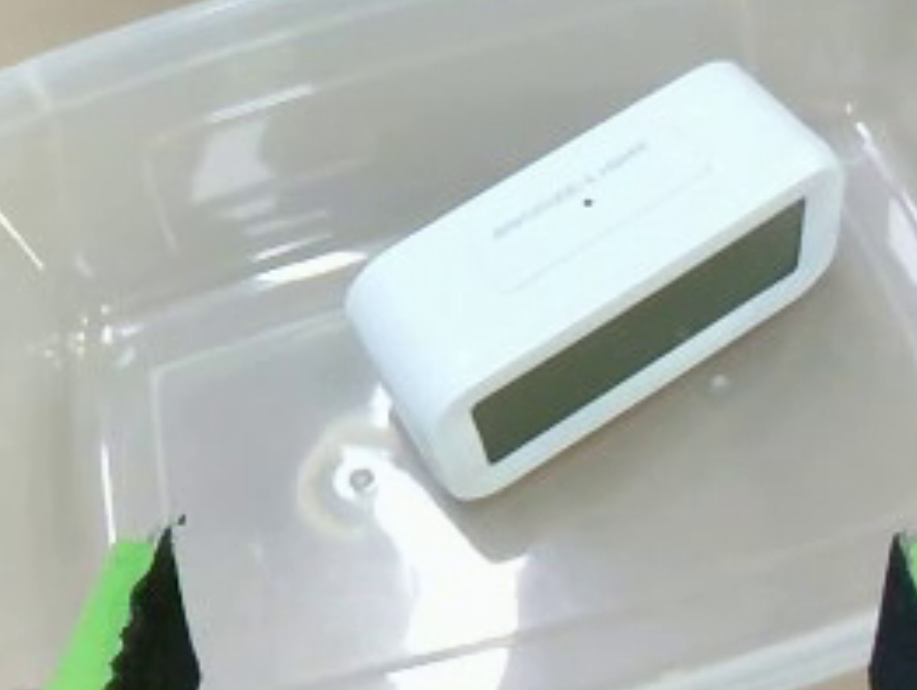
Moving the bin near 155,495 horizontally to reach the bare clock: right or left? Return JSON.
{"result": "right"}
Picture-wise, does getting the bare clock to the bin near 155,495 require moving it down or up? Return JSON.
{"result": "down"}
